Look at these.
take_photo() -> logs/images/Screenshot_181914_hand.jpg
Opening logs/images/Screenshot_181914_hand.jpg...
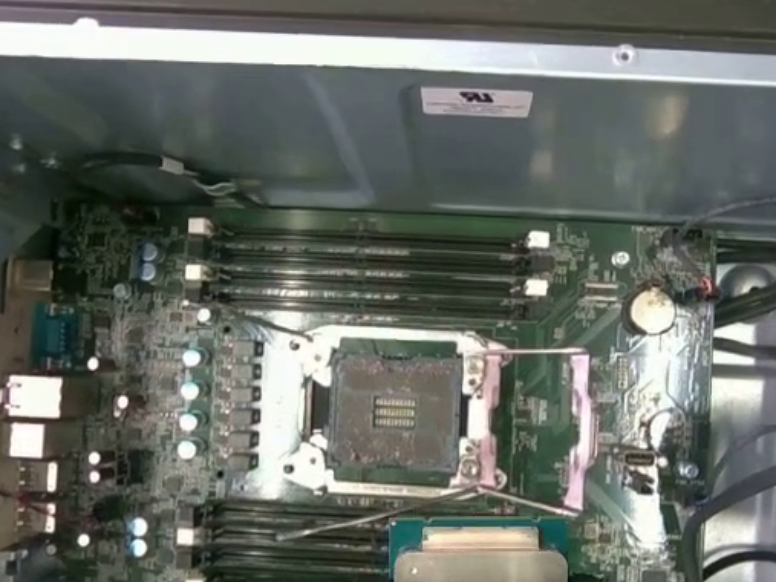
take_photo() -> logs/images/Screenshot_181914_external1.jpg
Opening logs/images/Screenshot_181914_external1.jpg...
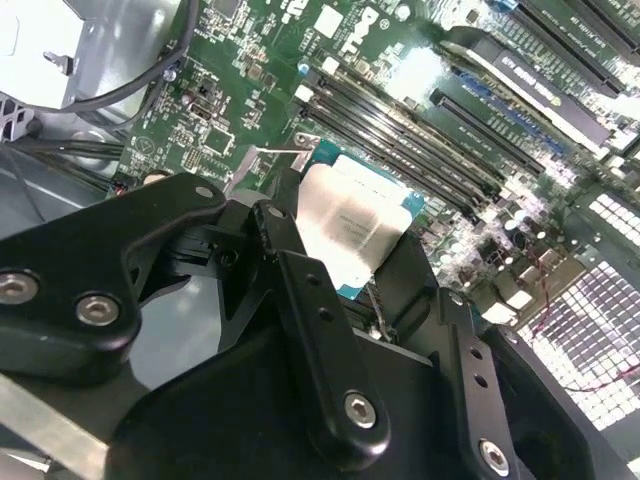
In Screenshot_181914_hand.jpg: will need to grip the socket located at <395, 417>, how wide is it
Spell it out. ninety-one millimetres
